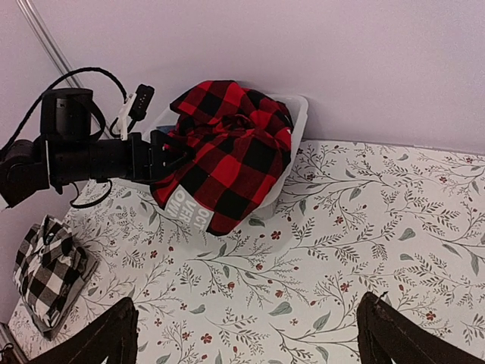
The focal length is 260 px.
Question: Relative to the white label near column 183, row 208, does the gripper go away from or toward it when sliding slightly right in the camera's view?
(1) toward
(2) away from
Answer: 2

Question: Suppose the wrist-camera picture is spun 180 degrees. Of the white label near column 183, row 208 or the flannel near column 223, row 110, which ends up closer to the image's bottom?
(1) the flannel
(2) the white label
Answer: 1

